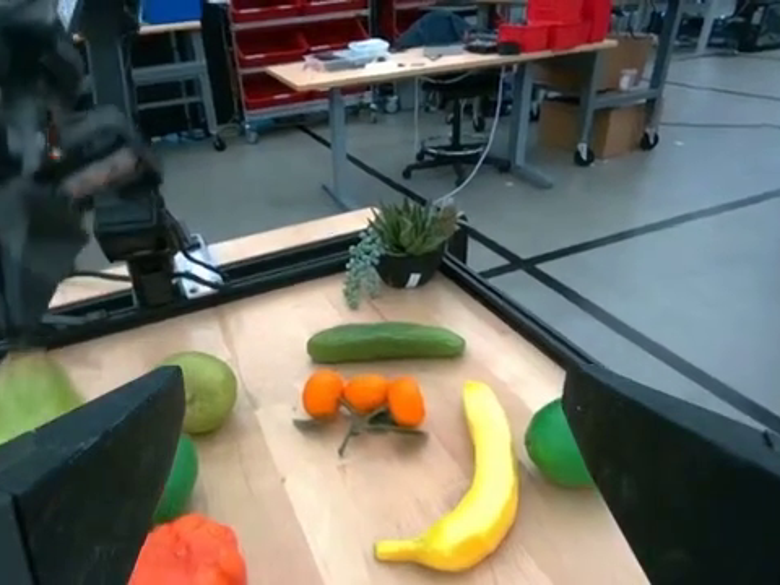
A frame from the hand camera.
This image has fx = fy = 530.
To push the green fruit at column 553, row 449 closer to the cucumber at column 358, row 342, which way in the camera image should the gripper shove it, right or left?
left

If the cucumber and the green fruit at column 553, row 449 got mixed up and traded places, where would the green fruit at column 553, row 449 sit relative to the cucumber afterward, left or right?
left

